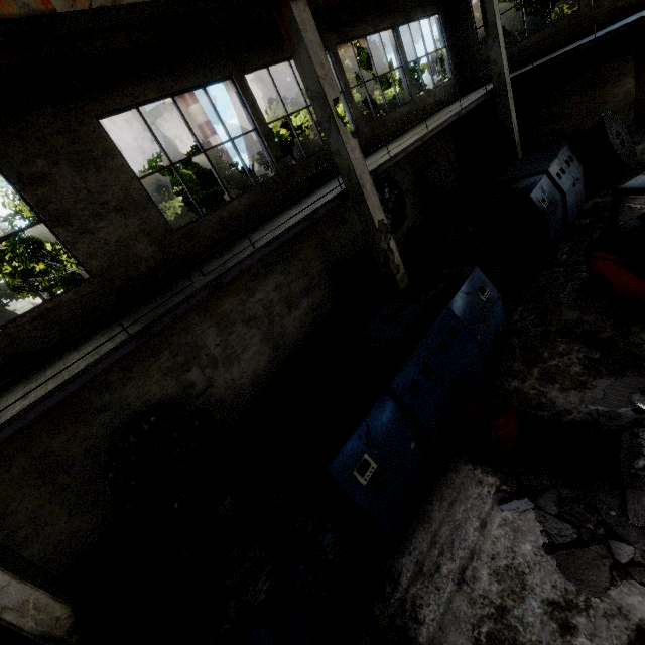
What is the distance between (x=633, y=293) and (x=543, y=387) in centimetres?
262

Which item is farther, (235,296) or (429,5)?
(429,5)

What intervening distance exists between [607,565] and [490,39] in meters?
16.0

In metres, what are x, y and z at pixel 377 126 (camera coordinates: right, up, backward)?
(2.09, 7.45, -12.25)

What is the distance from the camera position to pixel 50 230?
20.8 ft

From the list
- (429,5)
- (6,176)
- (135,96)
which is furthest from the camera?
(429,5)

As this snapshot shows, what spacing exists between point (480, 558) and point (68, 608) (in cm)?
556

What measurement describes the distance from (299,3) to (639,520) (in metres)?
9.68

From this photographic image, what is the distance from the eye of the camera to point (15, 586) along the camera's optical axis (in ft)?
13.1

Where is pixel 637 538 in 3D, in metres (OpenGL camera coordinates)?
(3.63, -2.49, -3.72)

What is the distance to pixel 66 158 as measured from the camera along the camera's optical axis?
6.37m

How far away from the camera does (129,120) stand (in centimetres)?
6366

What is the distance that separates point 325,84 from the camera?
22.0 feet

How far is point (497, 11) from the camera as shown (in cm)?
1163

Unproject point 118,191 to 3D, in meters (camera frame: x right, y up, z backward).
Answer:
(-4.41, 2.82, -6.97)

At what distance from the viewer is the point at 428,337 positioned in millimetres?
5508

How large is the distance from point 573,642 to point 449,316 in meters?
4.25

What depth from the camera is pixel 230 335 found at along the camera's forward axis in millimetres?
8859

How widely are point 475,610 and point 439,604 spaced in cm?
41

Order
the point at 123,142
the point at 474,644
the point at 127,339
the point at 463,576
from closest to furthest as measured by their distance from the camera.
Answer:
the point at 474,644 < the point at 463,576 < the point at 127,339 < the point at 123,142

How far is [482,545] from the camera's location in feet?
14.1

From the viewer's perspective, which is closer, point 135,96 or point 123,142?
point 135,96

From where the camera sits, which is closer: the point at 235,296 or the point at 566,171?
the point at 235,296
